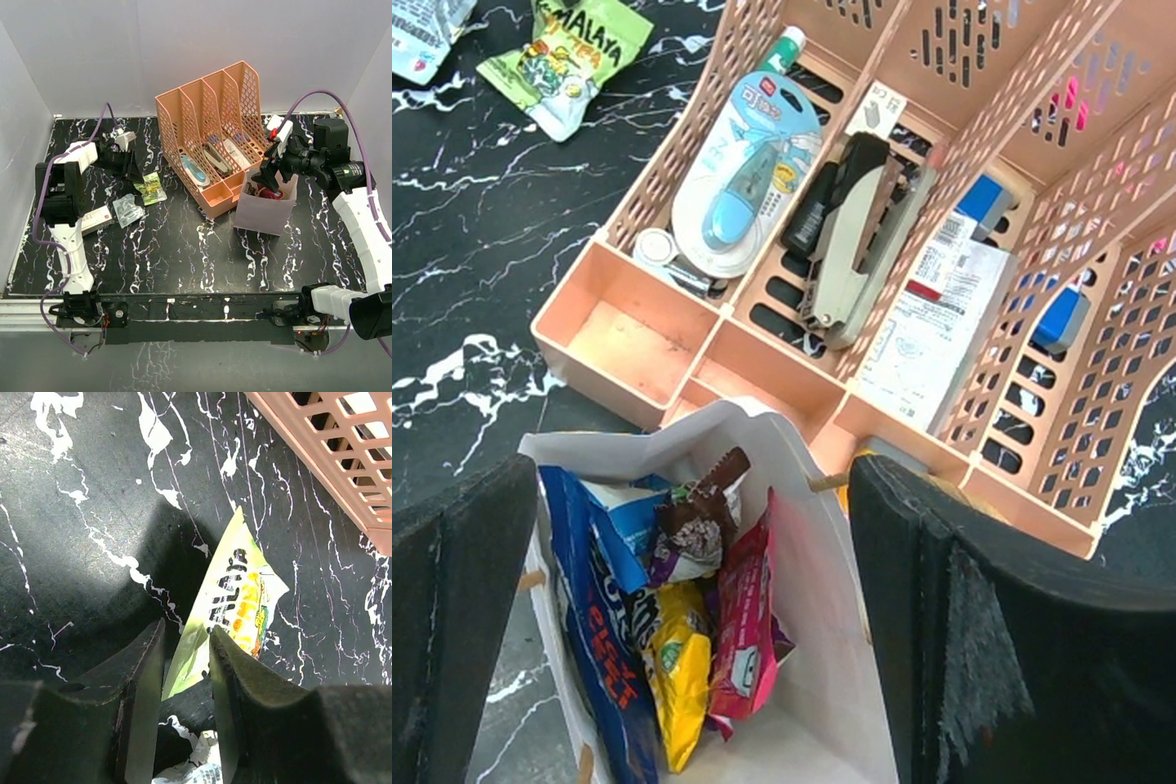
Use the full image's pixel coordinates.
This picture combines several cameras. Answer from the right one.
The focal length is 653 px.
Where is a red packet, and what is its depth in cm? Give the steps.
Pixel: (743, 626)
Endpoints: (741, 719), (754, 524)
Span in pixels = sqrt((754 - 741)^2 + (719 - 524)^2) = 195 px
Actual span ≈ 8.3 cm
Distance from the camera = focal length * actual span / span in pixels = 653 * 8.3 / 195 = 27.8 cm
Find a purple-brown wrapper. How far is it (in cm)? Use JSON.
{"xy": [692, 527], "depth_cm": 28.4}
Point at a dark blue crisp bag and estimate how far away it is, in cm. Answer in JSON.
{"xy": [582, 626], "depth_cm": 22.5}
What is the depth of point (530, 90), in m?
0.46
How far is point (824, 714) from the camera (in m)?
0.27
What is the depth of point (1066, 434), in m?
0.45
